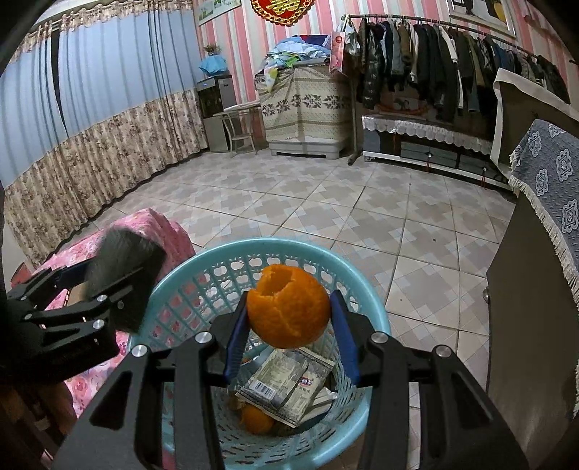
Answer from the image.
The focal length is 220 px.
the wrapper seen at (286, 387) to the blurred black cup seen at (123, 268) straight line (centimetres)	26.1
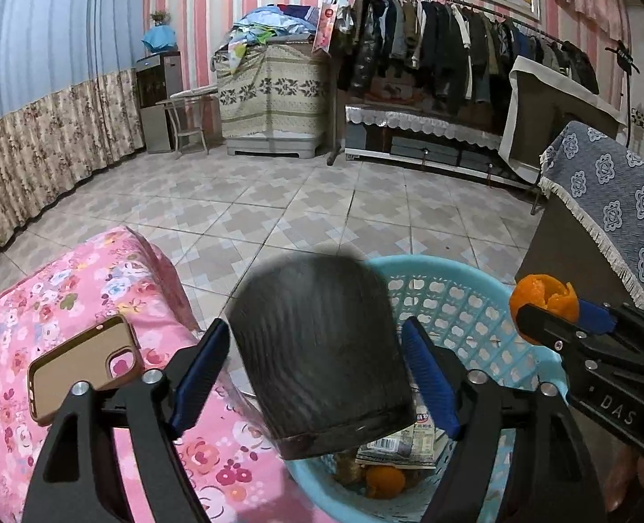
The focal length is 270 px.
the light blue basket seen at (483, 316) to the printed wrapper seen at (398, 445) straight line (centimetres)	17.6
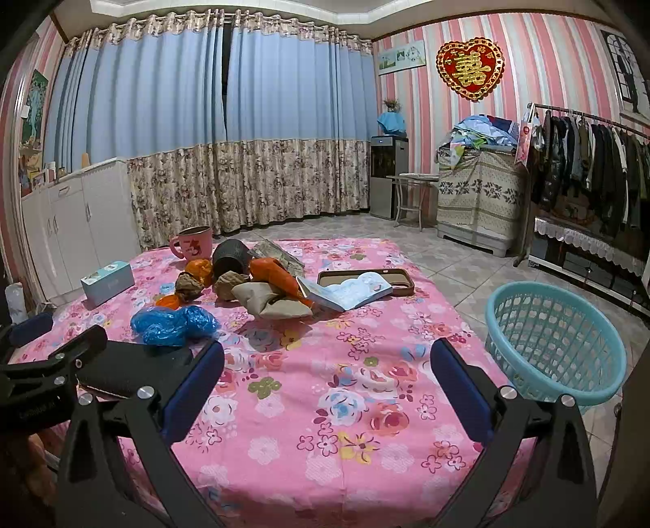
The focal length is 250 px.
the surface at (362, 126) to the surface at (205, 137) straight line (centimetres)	188.6
